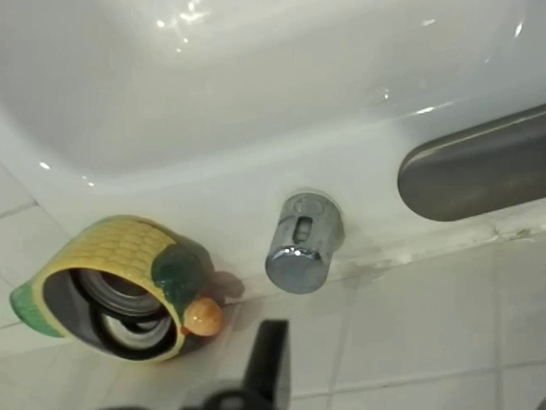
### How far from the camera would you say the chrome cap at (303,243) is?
About 38.9cm.

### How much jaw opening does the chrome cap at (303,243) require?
It measures about 4.2cm.

